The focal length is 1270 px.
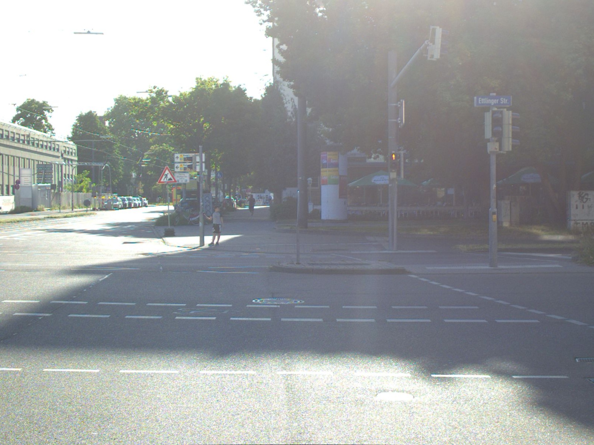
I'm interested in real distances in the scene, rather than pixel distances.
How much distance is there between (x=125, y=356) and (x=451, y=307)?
22.7 ft

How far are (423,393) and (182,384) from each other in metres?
2.02

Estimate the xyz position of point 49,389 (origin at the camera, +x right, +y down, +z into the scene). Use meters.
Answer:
(-2.00, 1.35, 10.30)

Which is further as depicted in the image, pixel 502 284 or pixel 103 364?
pixel 502 284

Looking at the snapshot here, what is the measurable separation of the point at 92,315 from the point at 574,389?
294 inches

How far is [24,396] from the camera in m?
9.92

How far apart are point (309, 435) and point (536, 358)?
5.03 meters

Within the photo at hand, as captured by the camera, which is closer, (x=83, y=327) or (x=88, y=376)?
(x=88, y=376)

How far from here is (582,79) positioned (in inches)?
1663

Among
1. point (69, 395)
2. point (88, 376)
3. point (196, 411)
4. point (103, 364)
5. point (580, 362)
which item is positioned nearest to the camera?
point (196, 411)

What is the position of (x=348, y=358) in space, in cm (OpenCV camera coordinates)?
(52, 135, 1268)

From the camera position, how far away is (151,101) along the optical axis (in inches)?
3097

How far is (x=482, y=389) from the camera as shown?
10.9 meters

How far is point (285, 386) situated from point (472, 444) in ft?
9.27

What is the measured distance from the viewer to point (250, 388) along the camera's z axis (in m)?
10.6

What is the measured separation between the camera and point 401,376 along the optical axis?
38.0 feet

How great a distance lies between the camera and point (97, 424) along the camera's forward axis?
8.86 m

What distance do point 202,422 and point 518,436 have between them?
2.19m

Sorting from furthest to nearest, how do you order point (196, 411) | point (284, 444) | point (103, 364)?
point (103, 364) → point (196, 411) → point (284, 444)

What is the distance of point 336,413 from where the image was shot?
947cm

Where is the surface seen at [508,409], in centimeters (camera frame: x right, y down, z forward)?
(163, 143, 982)

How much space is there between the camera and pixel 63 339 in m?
13.9

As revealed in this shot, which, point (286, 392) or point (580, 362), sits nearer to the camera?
point (286, 392)
